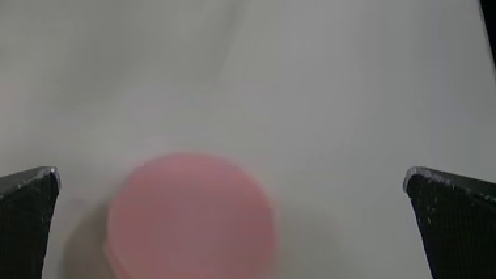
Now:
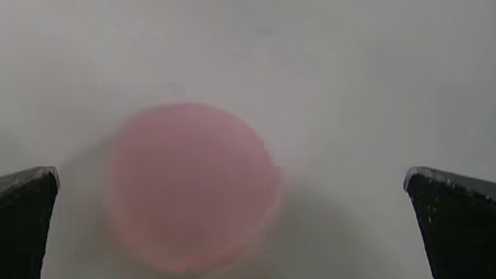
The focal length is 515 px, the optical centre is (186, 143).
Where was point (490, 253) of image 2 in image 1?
on the gripper
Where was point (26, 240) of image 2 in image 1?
on the gripper
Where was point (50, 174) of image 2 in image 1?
on the gripper
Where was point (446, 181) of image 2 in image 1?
on the gripper
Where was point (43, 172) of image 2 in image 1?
on the gripper
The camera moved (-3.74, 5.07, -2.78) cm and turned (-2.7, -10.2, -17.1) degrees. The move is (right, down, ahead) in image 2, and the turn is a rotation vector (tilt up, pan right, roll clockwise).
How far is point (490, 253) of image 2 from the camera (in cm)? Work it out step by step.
In image 1: it moves with the camera, so can't triangulate
Estimated depth ≈ 7.5 cm
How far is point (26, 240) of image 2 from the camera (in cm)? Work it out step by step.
In image 1: it moves with the camera, so can't triangulate
Estimated depth ≈ 8.2 cm
